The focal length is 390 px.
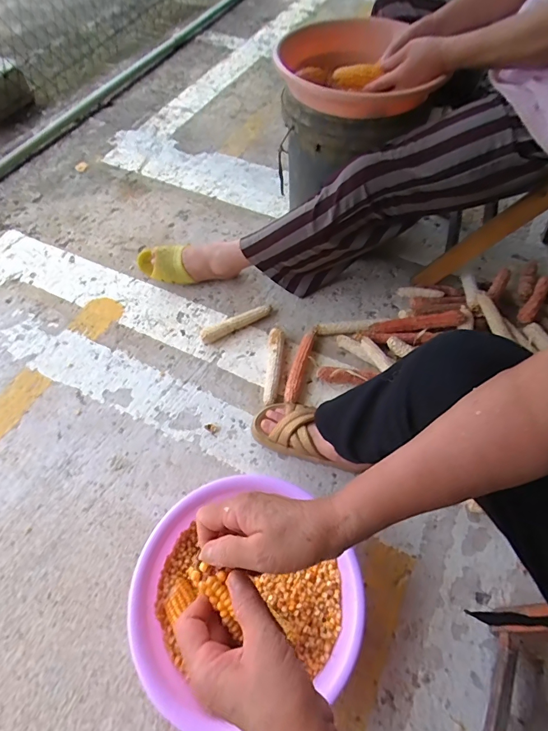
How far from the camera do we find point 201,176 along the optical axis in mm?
1340

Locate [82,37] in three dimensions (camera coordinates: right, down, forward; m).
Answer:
(-0.855, -1.462, 1.758)

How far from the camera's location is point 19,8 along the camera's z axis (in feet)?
4.909

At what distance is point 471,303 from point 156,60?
189.4cm

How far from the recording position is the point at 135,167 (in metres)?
1.396

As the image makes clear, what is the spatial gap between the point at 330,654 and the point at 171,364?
635mm

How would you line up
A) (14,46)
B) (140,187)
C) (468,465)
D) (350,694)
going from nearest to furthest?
(468,465)
(350,694)
(140,187)
(14,46)

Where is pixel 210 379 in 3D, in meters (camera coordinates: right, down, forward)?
(-0.142, 0.032, 0.888)

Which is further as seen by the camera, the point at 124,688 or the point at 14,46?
the point at 14,46

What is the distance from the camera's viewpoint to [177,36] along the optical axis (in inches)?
79.49

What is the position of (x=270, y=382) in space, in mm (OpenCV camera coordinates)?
(-8, 37, 859)

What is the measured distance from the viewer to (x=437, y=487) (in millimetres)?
293

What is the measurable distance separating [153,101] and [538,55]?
155.1cm

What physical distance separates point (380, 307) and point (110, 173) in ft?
3.434

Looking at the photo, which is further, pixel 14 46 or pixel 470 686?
pixel 14 46

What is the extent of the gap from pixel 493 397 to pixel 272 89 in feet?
6.308

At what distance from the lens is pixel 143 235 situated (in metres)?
1.158

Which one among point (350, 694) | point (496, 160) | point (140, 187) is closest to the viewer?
point (350, 694)

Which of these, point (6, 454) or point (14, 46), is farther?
point (14, 46)

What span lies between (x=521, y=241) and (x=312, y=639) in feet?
3.774

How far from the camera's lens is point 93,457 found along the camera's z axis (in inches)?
31.42

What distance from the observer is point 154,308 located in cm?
100.6

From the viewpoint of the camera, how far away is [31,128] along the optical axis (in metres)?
1.535
